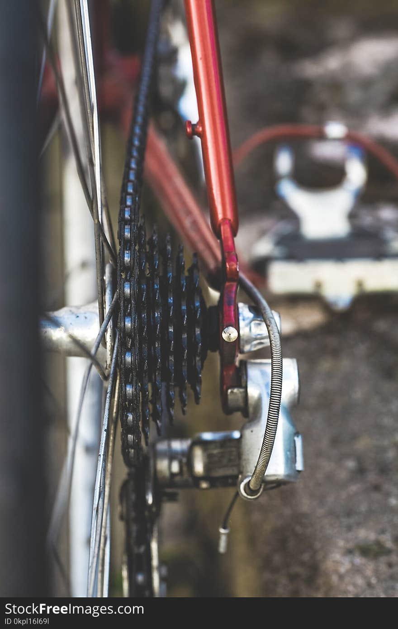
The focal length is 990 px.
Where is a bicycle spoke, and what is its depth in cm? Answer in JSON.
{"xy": [101, 483], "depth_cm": 38.6}
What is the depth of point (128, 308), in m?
0.379
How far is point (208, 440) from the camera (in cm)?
45.8
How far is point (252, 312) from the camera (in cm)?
42.5
